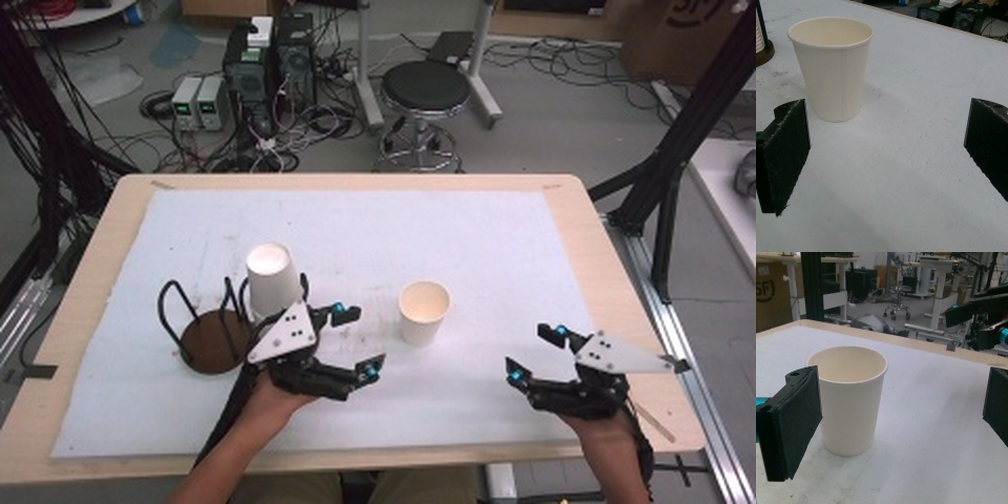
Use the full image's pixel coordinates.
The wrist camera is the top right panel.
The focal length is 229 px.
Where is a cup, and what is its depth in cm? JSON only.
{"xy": [832, 67], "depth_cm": 20.0}
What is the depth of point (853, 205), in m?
0.181
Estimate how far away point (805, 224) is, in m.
0.168
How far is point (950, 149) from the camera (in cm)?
22.7
